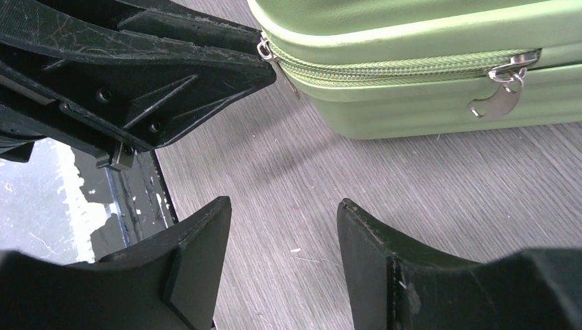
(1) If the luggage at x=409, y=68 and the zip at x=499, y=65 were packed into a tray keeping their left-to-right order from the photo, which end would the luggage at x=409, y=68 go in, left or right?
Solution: Left.
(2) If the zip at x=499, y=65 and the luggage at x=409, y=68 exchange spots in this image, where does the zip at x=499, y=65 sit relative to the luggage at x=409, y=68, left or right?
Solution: Left.
